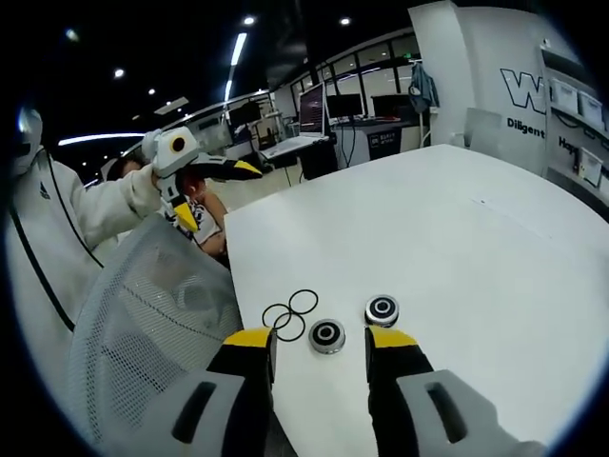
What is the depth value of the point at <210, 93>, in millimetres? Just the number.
3754

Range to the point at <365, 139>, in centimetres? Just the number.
200.0

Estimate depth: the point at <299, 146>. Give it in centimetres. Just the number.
75.4

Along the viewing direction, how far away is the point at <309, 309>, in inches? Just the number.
10.4

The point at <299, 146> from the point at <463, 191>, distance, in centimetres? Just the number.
61.8

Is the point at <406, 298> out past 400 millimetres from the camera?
No.

